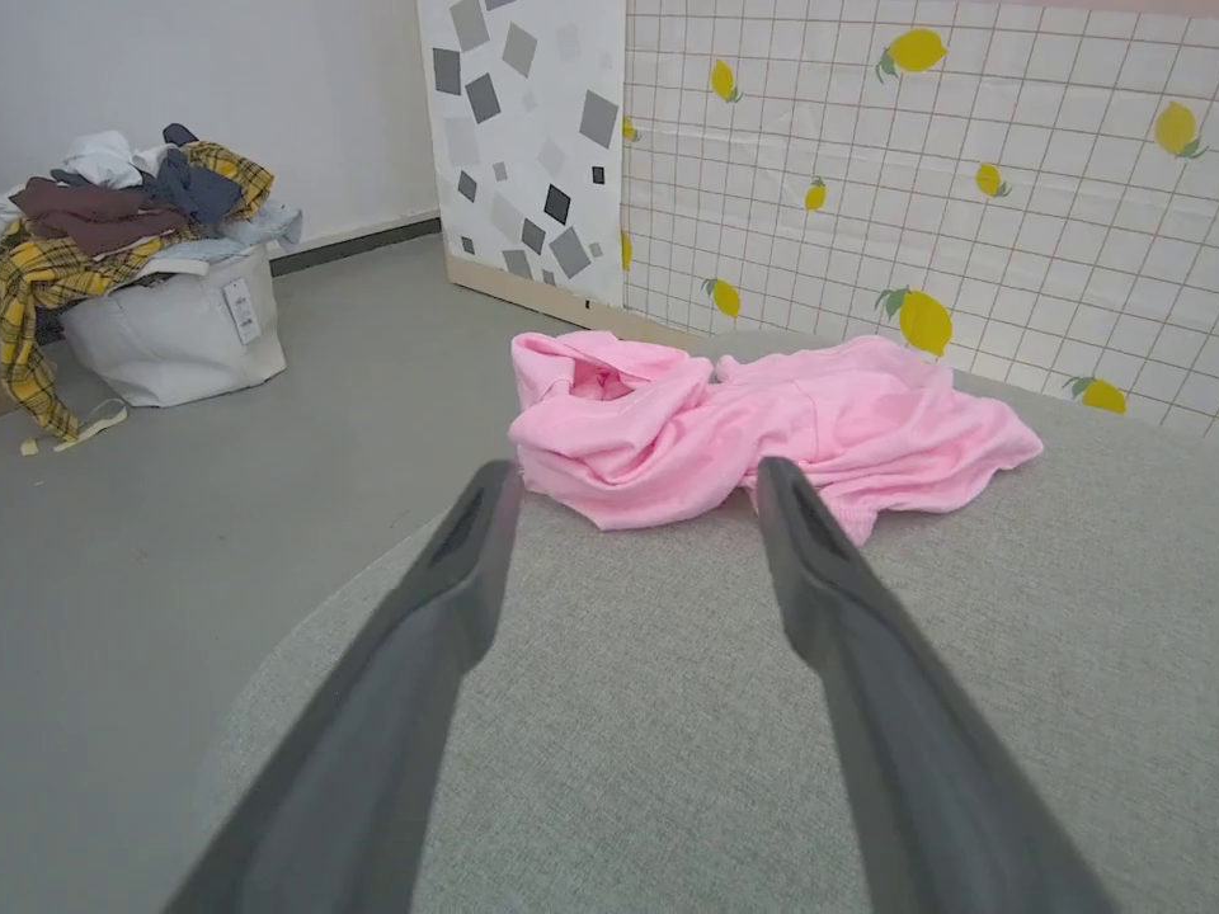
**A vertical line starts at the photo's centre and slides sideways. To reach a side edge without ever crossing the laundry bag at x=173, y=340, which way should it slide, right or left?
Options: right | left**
right

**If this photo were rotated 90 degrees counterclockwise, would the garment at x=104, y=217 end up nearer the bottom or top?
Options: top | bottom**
bottom

